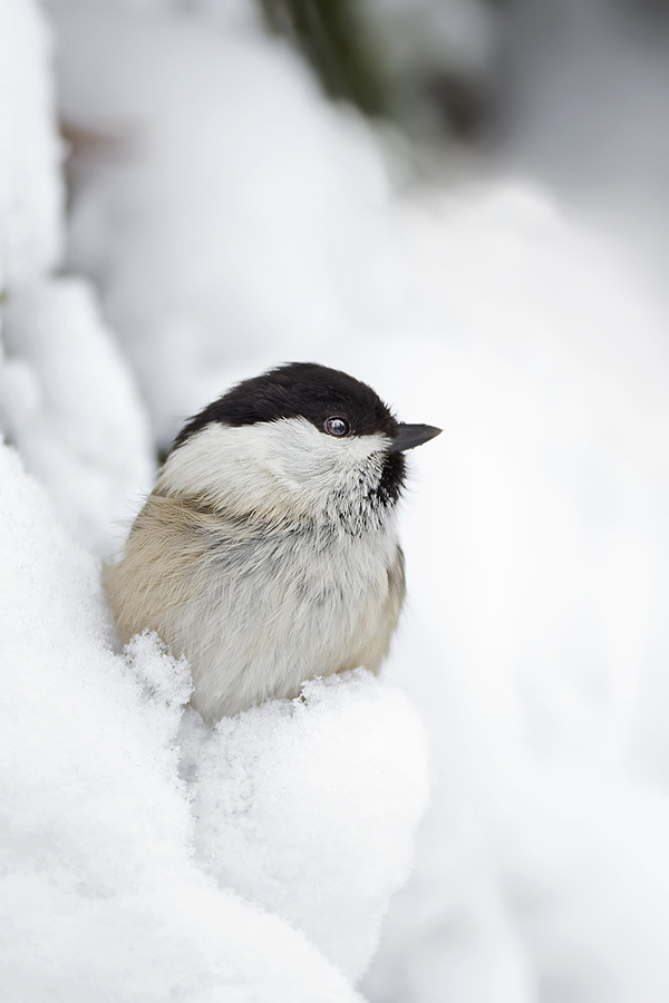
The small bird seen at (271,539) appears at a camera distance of 5.5 inches.
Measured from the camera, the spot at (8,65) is 6.8 inches away.
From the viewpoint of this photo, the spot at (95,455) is 7.4 inches away.
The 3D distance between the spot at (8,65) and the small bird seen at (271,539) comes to 3.7 inches.
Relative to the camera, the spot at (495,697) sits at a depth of 7.6 inches.
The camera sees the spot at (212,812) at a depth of 5.3 inches.
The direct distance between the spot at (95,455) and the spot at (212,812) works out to 3.0 inches.
